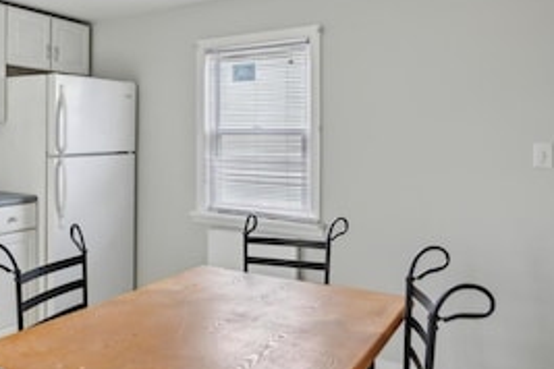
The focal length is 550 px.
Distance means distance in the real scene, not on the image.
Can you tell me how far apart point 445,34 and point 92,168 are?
224 cm

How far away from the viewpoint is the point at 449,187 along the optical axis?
10.1ft

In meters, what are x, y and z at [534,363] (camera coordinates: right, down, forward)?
(1.18, 0.85, 3.00)

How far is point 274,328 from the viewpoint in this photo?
174 cm

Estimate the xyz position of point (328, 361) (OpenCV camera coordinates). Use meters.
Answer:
(0.11, 0.46, 1.51)

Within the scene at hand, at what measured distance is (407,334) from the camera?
190 cm

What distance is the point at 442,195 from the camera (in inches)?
122

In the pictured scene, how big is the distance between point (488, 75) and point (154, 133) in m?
2.12

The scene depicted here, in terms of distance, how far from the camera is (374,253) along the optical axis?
128 inches

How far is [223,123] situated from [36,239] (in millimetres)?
1444

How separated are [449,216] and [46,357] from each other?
2.26 meters

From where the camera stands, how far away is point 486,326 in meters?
3.07

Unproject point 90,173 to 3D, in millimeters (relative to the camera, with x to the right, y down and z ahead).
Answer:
(-1258, -76, 3464)

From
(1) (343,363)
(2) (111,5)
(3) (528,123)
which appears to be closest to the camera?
(1) (343,363)

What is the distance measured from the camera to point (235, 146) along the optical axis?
3644mm

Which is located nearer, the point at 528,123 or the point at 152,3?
the point at 528,123

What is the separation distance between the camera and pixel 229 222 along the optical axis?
3.62m

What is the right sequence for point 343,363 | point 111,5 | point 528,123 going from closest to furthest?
1. point 343,363
2. point 528,123
3. point 111,5

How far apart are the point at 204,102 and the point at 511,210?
6.14ft

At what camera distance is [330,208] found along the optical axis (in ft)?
11.0

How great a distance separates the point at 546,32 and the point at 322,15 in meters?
1.11

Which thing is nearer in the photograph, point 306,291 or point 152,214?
point 306,291

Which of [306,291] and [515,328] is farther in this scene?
[515,328]
